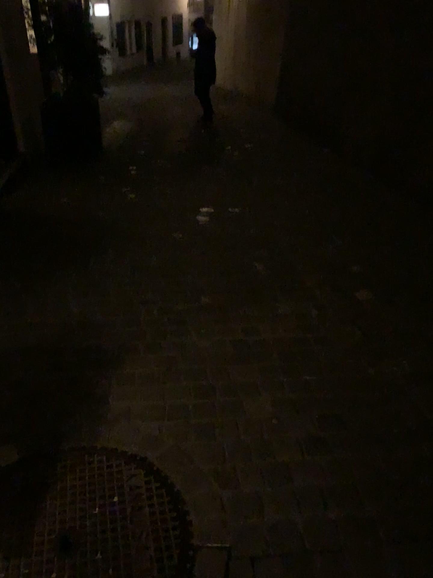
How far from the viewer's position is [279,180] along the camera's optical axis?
4738mm

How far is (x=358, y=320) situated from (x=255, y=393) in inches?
32.8

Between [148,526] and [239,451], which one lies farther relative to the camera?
[239,451]

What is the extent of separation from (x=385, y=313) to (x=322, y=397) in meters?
0.81

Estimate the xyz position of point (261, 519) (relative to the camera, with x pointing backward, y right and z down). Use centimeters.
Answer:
(-147, 14, 72)

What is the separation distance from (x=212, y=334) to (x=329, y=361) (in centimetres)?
57

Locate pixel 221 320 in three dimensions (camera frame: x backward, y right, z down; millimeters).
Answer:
(-2473, 28, 195)

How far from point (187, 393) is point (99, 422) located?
1.21 feet

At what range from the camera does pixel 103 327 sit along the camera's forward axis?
2373mm

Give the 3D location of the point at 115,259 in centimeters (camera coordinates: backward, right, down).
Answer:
(-309, -65, -15)

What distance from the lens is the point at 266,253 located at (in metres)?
3.29

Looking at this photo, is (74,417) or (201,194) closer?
(74,417)

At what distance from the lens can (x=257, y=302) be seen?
266cm

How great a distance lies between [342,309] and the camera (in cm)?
262

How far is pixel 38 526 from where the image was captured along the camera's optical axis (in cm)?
142

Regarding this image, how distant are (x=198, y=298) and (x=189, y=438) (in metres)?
1.04

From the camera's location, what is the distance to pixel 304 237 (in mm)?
3570

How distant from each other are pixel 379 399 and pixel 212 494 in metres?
0.83

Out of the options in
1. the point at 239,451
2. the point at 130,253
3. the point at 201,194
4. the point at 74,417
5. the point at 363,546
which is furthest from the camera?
the point at 201,194

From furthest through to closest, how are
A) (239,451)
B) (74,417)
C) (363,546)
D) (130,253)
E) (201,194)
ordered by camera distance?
(201,194)
(130,253)
(74,417)
(239,451)
(363,546)

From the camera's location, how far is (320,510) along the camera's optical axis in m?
1.50

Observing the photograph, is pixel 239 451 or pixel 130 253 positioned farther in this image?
pixel 130 253

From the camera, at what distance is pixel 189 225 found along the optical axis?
3.72m
